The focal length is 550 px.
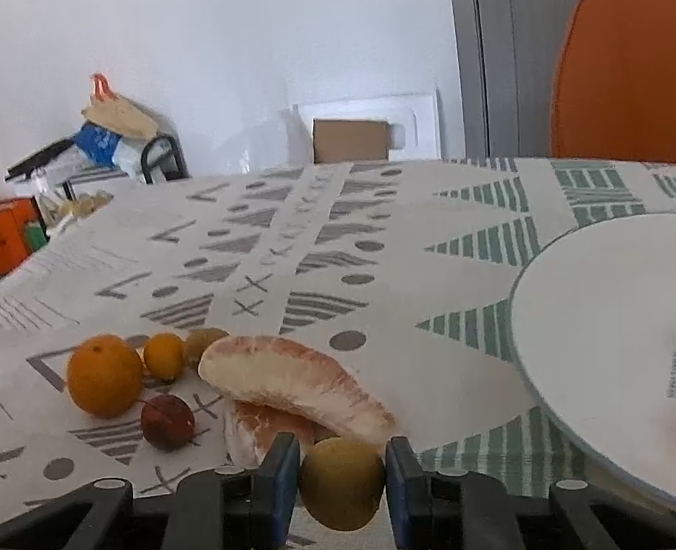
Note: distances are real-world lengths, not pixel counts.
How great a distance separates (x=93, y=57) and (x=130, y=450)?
6.466ft

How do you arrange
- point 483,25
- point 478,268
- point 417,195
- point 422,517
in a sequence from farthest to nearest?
point 483,25
point 417,195
point 478,268
point 422,517

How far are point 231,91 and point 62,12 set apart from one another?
0.78m

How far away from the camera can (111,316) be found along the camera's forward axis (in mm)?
331

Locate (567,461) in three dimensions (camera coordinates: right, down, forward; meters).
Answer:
(0.087, 0.070, 0.188)

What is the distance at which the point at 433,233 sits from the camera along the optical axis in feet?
1.18

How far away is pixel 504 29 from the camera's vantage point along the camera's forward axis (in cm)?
142.8

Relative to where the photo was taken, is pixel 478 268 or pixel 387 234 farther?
pixel 387 234

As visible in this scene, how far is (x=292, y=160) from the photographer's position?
1.63 meters

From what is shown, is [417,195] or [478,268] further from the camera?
[417,195]

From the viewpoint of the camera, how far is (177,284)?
35.0cm

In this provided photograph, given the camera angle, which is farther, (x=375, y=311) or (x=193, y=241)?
(x=193, y=241)

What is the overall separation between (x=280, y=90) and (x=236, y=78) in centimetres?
16.0

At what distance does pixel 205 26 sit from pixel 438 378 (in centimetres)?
172.4

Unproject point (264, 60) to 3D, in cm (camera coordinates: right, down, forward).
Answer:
(-23.7, -69.2, 167.2)

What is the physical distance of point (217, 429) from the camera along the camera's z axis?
9.38 inches

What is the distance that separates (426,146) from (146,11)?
3.477 feet

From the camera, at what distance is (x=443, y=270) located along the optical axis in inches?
12.39

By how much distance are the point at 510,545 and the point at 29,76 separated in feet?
7.79

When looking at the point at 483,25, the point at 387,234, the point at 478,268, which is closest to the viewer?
the point at 478,268

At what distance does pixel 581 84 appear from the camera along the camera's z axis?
1.902ft

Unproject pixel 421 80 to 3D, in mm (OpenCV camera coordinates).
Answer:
(248, -589, 1580)

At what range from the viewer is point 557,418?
162 mm
